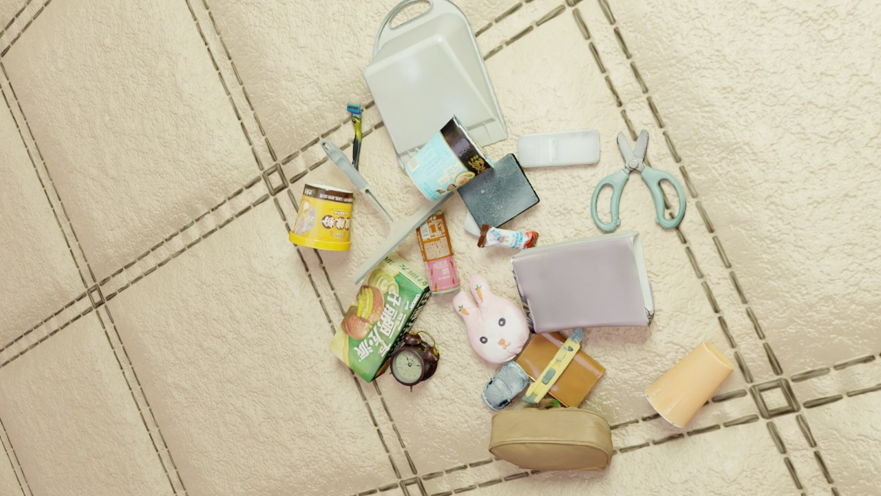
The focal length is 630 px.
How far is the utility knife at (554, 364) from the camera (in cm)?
107.5
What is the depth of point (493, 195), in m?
1.065
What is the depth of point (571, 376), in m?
1.077
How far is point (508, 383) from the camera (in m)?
1.110
